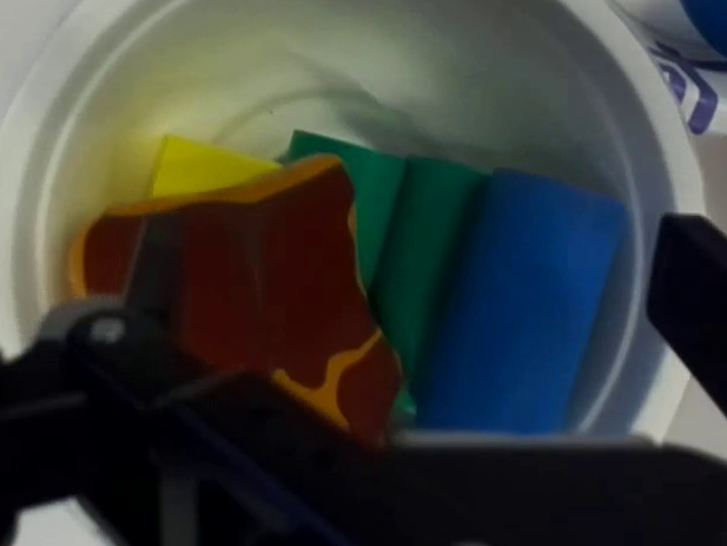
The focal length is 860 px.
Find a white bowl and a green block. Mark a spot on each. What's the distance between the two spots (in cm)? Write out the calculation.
White bowl: at (355, 17), depth ≈ 21.5 cm
Green block: at (443, 184), depth ≈ 22.4 cm
Gap in the image plane ≈ 4.8 cm
Depth gap = 22.4 − 21.5 = 0.9 cm
Distance = √(gap in the image plane² + depth gap²) = √(4.8² + 0.9²) = 4.9 cm
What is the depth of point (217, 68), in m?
0.220
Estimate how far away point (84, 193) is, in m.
0.192
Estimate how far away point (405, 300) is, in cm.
22.5
